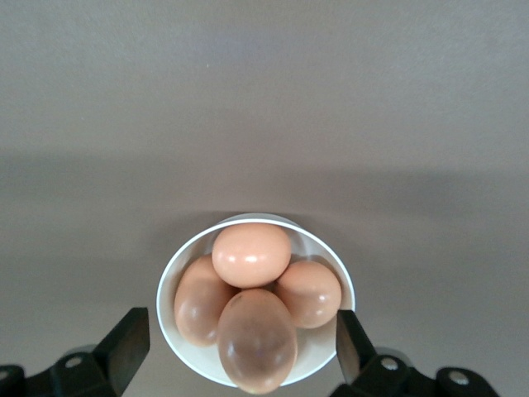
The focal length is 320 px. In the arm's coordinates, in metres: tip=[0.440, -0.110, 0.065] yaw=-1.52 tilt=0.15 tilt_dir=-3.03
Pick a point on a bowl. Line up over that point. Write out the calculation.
Bowl: pixel (169, 280)
Where the gripper would land: (246, 301)
Gap right in the image ≈ -0.048 m
Gap up in the image ≈ 0.001 m
Image right, in the arm's axes = (cos(yaw), sin(yaw)) = (cos(-1.52), sin(-1.52)) = (0.051, -0.999)
Image up, in the arm's axes = (-sin(yaw), cos(yaw)) = (0.999, 0.051)
Move = gap right · image right + gap up · image up = -0.048 · (0.051, -0.999) + 0.001 · (0.999, 0.051) = (-0.001, 0.048) m
New position = tip + move = (0.440, -0.110) + (-0.001, 0.048) = (0.439, -0.062) m
Length of the move = √((-0.001)² + 0.048²) = 0.048 m
Lined up to begin with (within 0.02 m)? 0.048 ≥ 0.02, so no
